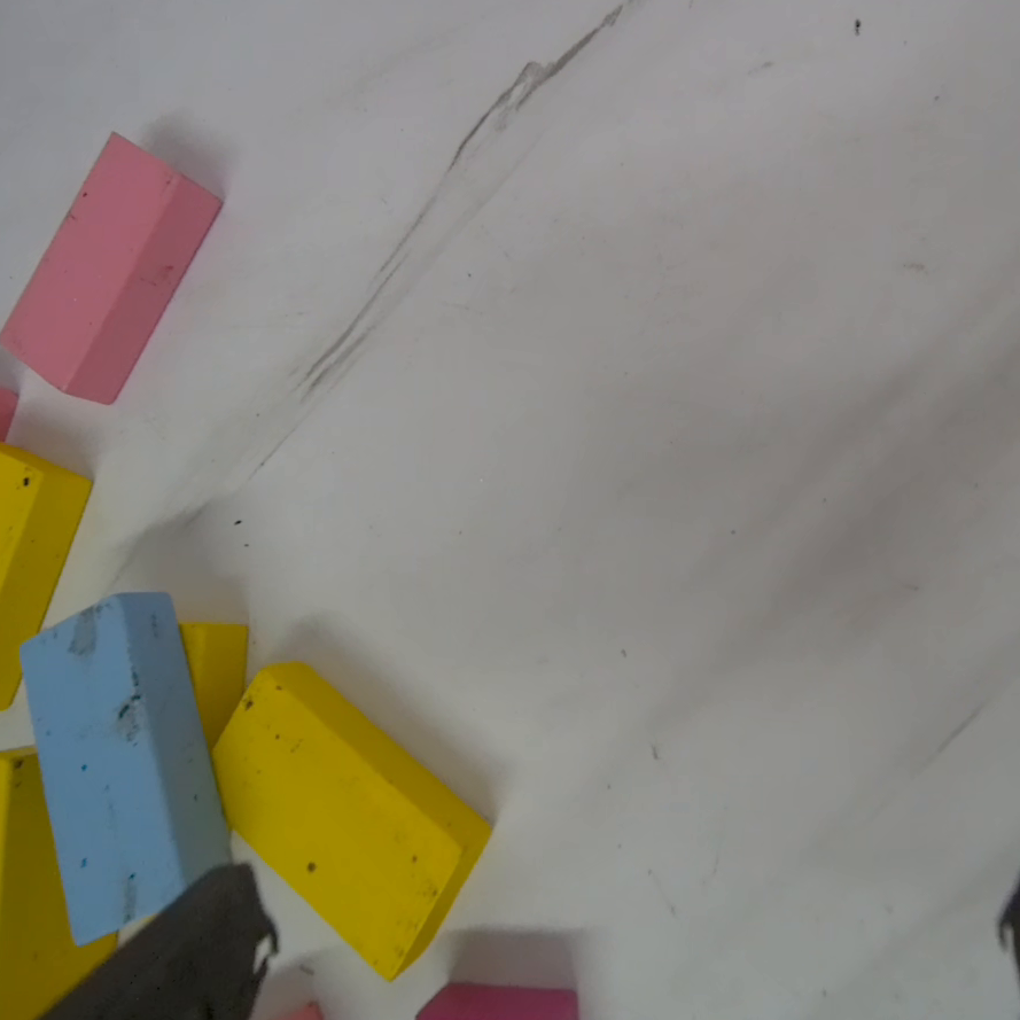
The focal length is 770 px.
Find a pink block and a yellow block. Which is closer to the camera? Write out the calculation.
Pink block: at (137, 225), depth ≈ 19.7 cm
Yellow block: at (358, 827), depth ≈ 15.9 cm
Depths: 15.9 < 19.7
Closer: yellow block
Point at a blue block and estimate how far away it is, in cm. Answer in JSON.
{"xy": [129, 779], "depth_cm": 15.6}
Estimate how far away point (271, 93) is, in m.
0.21
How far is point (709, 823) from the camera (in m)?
0.16
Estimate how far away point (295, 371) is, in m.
0.20
